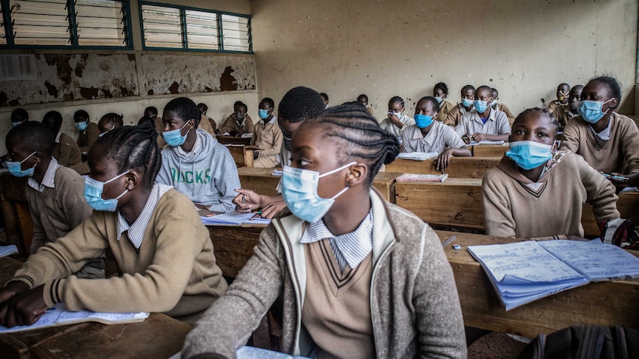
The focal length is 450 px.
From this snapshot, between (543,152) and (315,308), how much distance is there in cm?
131

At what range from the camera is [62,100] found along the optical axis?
741 cm

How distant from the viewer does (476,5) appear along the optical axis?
26.5 ft

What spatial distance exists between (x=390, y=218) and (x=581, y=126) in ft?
8.65

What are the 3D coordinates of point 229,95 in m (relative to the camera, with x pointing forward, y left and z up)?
(10.25, 2.05, 1.92)

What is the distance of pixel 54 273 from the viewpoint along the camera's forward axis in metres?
1.45

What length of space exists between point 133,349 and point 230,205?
145cm

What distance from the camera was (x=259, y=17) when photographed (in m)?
10.6

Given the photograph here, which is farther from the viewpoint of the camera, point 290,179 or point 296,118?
point 296,118

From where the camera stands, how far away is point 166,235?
1.34 metres

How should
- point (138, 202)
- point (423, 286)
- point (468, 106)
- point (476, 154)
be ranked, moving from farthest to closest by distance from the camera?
point (468, 106) → point (476, 154) → point (138, 202) → point (423, 286)

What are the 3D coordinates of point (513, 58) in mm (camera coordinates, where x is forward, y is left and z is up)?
(7984, -3435, 2154)

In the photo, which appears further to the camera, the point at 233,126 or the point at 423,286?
the point at 233,126

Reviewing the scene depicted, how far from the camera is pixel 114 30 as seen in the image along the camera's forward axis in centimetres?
808

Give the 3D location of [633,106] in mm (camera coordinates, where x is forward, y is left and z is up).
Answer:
(7102, -4948, 1145)

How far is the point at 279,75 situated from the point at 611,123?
8327mm

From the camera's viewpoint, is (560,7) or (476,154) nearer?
(476,154)

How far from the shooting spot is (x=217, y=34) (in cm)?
998

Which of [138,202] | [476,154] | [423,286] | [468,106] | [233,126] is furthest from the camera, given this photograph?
[233,126]

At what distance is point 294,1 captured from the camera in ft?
32.8

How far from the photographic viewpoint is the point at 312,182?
113cm

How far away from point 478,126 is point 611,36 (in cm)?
358

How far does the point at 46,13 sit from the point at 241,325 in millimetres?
7889
